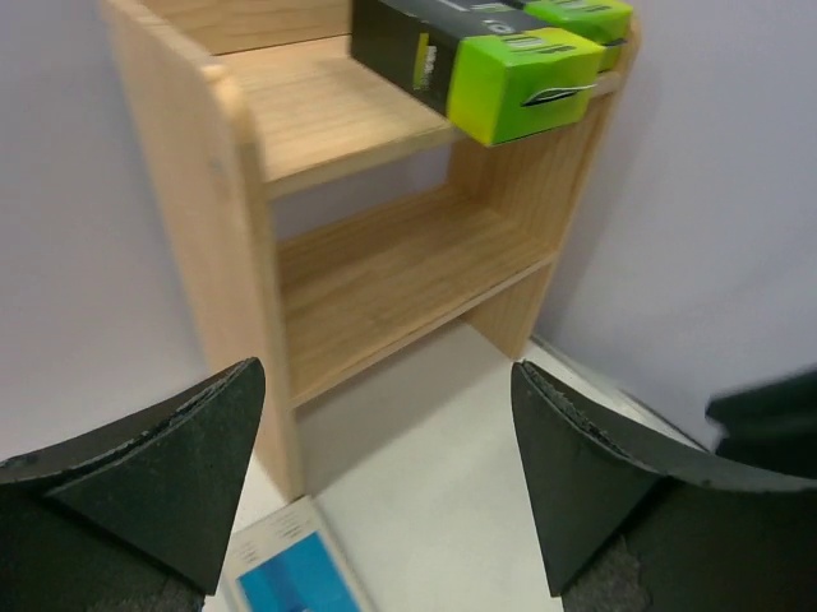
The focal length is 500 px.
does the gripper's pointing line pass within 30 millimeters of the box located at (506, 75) No.
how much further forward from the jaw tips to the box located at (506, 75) Approx. 225 millimeters.
